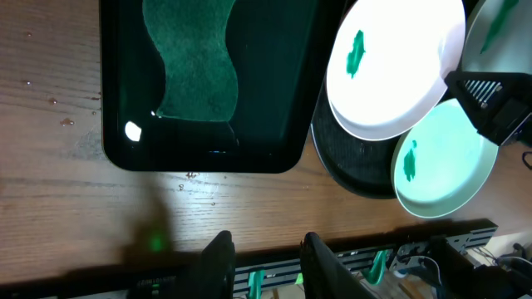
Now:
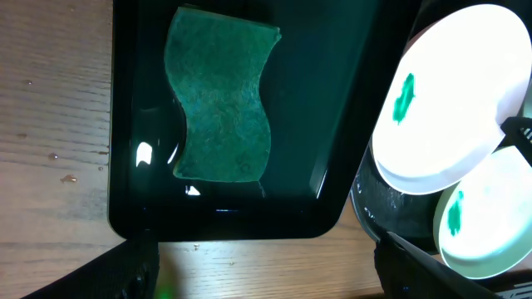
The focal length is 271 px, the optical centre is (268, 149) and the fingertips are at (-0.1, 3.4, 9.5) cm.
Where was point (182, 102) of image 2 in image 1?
[160, 51]
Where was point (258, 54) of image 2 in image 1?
[222, 8]
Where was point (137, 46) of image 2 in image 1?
[120, 3]
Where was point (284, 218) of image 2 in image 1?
[255, 158]
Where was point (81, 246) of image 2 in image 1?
[80, 183]
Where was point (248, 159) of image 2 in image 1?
[219, 101]
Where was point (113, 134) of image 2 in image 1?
[103, 81]
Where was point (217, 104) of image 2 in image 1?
[189, 52]
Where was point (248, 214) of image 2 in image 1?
[223, 155]
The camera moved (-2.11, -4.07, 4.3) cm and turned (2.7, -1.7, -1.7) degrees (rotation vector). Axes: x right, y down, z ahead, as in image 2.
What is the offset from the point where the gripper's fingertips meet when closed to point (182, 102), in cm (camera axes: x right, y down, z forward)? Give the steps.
Same point in image 1: (160, 51)
Lens distortion: small
Corrected for the turn = (160, 51) rotated by (-2.7, 1.7, 1.7) degrees = (174, 63)
Disparity in y = 63 - 102 = -39 px
Pixels from centre = 63 - 149 = -86 px
Depth = (focal length * move down - pixels from centre * move ahead) / disparity = (271 * (-4.07) - (-86) * 4.3) / (-39) = (-1102.97 - (-369.8)) / (-39) = -733.17 / (-39) = 18.8 cm
Right of the camera = (x - centre x) * depth / focal length = (182 - 268) * 18.8 / 271 = -6.0 cm
Down from the camera = (y - centre y) * depth / focal length = (102 - 149) * 18.8 / 271 = -3.3 cm
From the fingertips = (right, down, depth) - fingertips = (-6.0, -3.3, 18.8) - (-0.1, 3.4, 9.5) = (-5.9, -6.7, 9.3) cm
If I closed now, would that point be between the fingertips? no
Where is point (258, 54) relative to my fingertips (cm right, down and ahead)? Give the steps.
Same point in image 1: (222, 8)
Lens distortion: small
Corrected for the turn = (222, 8) rotated by (-2.7, 1.7, 1.7) degrees = (235, 23)
Disparity in y = 23 - 54 = -31 px
Pixels from centre = 23 - 149 = -126 px
Depth = (focal length * move down - pixels from centre * move ahead) / disparity = (271 * (-4.07) - (-126) * 4.3) / (-31) = (-1102.97 - (-541.8)) / (-31) = -561.17 / (-31) = 18.1 cm
Right of the camera = (x - centre x) * depth / focal length = (258 - 268) * 18.1 / 271 = -0.7 cm
Down from the camera = (y - centre y) * depth / focal length = (54 - 149) * 18.1 / 271 = -6.3 cm
From the fingertips = (right, down, depth) - fingertips = (-0.7, -6.3, 18.1) - (-0.1, 3.4, 9.5) = (-0.6, -9.7, 8.6) cm
If I closed now, would that point be between the fingertips? no
